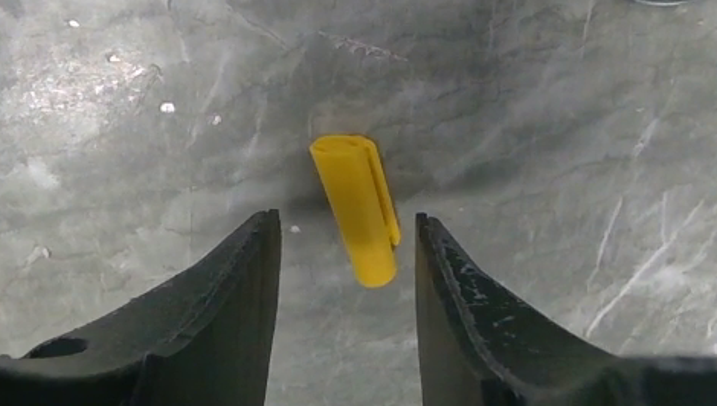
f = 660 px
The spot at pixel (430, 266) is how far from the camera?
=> 110 mm or so.
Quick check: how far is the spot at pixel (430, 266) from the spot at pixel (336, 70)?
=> My estimate is 58 mm.
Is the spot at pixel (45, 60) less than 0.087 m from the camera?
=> Nope
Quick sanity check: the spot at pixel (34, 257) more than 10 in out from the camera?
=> Nope
